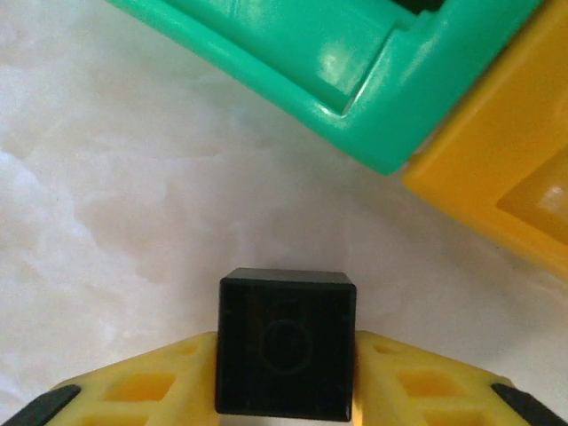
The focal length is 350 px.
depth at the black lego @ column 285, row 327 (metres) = 0.081
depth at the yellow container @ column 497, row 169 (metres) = 0.058
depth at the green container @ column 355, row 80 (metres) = 0.062
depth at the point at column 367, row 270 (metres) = 0.103
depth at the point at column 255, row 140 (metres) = 0.105
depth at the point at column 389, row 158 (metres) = 0.067
